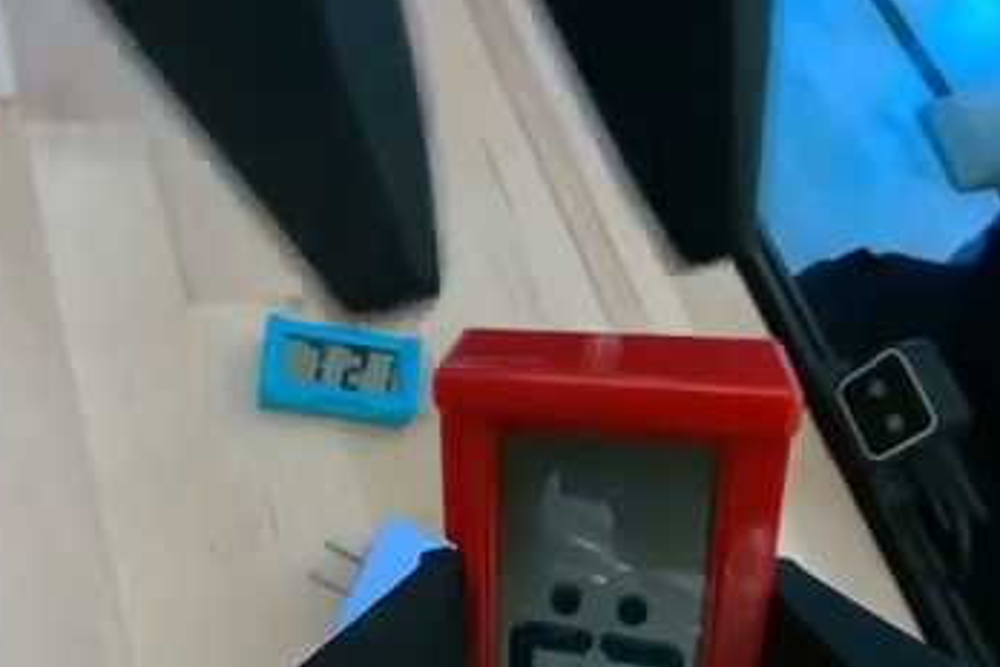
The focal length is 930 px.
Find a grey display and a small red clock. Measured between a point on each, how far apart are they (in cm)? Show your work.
Grey display: at (607, 498), depth ≈ 9.3 cm
Small red clock: at (619, 435), depth ≈ 9.0 cm
Offset in the image plane ≈ 0.6 cm
Depth offset = 9.3 - 9.0 = 0.3 cm
Distance = √(offset in the image plane² + depth offset²) = √(0.6² + 0.3²) = 0.7 cm
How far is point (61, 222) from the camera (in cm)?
37.6
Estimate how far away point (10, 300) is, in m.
0.354
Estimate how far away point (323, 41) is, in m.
0.068
